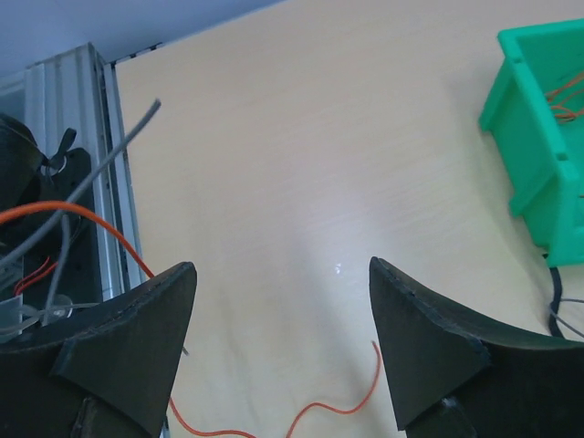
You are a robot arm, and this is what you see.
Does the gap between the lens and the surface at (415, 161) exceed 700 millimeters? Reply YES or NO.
NO.
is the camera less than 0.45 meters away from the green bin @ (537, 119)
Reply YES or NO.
YES.
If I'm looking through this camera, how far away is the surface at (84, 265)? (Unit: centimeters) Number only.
32.6
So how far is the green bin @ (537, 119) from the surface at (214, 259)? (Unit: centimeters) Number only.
26.7
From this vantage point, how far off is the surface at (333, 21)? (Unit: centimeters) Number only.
43.7
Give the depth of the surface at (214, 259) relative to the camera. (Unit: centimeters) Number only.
32.0
